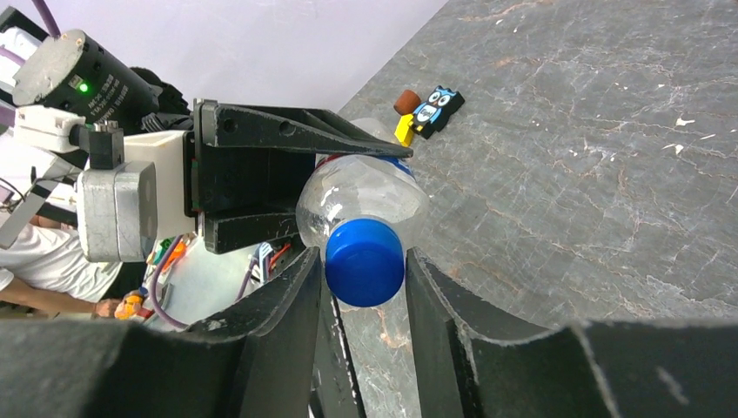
Measured from the fingertips, the blue cap located at [365, 256] is 0.7 in away.
In this image, the depth of the bottle located at [365, 204] is roughly 7.0 in.
